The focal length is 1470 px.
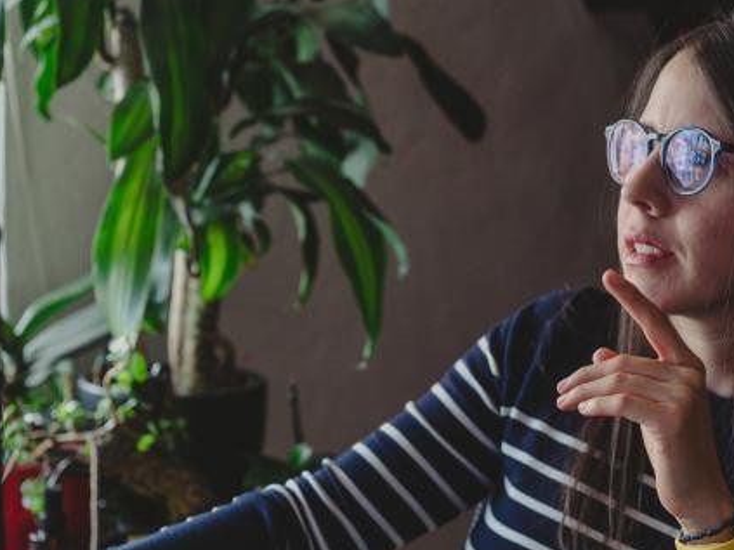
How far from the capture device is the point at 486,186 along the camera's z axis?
2.68 metres

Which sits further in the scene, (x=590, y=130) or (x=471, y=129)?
(x=590, y=130)

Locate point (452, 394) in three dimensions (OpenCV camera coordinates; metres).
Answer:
(0.08, 0.12, 1.44)

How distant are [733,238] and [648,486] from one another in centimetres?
24

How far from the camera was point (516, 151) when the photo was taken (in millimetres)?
2663

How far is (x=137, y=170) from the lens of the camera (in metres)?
1.98

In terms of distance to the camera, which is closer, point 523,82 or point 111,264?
point 111,264

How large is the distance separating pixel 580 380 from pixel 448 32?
1.65 metres

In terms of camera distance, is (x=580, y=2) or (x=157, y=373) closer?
(x=157, y=373)

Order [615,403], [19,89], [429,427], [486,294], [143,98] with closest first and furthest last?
[615,403] < [429,427] < [143,98] < [19,89] < [486,294]

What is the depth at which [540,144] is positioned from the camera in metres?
2.65

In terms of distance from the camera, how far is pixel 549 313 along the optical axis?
1442mm

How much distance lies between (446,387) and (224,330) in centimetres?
123

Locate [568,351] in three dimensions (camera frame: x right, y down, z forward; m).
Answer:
(0.19, 0.07, 1.41)

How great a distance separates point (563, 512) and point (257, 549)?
0.28 meters

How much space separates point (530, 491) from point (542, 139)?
1357 millimetres

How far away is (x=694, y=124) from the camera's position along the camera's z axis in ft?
4.14

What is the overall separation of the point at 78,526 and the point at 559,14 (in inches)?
48.5

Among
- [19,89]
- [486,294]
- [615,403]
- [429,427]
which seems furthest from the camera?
[486,294]

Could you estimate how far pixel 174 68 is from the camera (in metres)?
1.82

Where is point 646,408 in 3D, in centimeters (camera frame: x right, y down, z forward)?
(20, 9, 103)

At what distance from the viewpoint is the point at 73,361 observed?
7.65ft

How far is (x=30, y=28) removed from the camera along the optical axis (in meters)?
2.00
